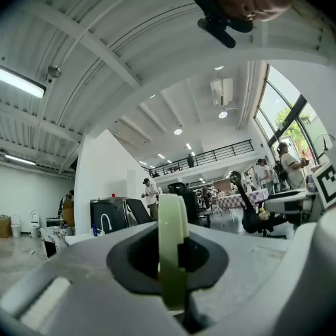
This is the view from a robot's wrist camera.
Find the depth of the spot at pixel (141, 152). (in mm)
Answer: 7987 mm
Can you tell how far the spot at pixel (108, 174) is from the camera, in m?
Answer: 2.345 m
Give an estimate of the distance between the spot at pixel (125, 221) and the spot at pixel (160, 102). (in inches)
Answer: 222.0 in
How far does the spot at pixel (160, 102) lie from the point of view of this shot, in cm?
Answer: 486.7 cm
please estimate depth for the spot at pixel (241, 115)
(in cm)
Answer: 448.7 cm
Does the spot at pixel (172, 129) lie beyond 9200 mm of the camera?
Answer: no
